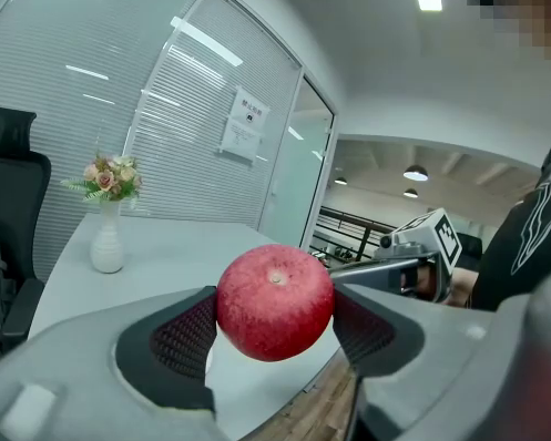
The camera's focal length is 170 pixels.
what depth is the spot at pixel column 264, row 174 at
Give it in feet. 4.7 ft
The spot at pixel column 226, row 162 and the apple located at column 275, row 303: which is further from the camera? the spot at pixel column 226, row 162
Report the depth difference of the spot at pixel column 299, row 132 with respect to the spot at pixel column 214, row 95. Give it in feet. 2.6 ft
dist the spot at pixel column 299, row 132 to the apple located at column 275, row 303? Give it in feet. 6.3 ft
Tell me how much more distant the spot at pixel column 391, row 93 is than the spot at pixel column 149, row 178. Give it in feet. 3.2 ft
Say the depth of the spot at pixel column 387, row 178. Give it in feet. 14.1 ft
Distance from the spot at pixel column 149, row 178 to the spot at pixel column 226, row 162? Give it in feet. 1.7 ft
